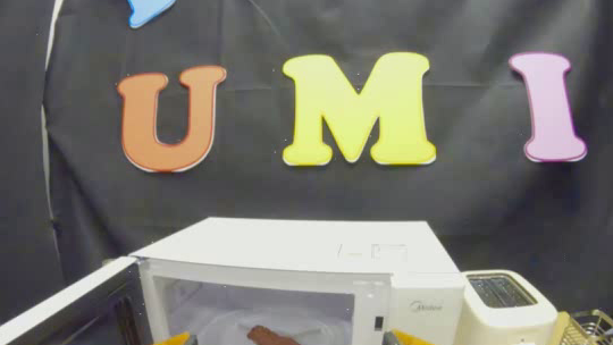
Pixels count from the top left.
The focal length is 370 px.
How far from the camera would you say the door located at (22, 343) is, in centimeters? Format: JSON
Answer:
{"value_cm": 24.4}
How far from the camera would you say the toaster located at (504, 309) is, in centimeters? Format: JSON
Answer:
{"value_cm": 43.1}
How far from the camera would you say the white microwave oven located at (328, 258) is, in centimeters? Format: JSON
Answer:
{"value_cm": 46.8}
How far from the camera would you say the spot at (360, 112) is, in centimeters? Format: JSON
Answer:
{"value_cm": 83.8}
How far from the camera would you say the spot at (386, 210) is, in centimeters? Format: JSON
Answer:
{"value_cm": 82.4}
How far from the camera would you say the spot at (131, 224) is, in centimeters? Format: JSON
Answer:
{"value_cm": 84.8}
